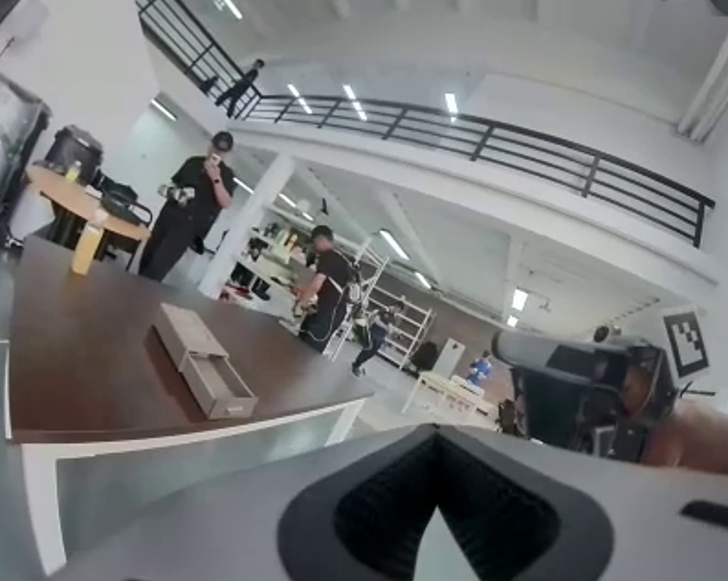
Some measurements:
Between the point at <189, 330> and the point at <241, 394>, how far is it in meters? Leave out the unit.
0.22

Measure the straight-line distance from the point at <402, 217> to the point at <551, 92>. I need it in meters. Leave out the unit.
2.79

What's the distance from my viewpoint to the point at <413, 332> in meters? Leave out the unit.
6.24

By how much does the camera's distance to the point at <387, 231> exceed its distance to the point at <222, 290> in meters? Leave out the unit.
0.92

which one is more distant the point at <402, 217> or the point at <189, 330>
point at <402, 217>

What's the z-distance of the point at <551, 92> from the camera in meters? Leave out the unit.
2.65

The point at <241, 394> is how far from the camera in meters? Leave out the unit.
0.65

